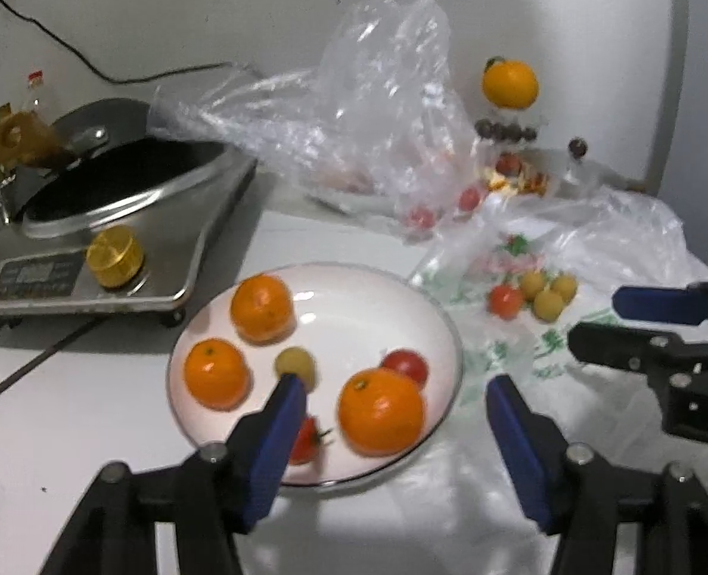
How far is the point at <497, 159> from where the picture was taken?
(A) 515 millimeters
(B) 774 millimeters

A

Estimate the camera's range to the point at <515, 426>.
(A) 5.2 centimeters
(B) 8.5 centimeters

B

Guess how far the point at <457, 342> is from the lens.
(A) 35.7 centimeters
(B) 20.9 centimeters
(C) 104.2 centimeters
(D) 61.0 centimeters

B

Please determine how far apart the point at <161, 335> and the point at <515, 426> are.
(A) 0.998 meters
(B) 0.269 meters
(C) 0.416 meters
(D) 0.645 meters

B

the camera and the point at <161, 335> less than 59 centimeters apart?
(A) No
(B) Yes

B

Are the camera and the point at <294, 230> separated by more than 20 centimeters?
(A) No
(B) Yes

B

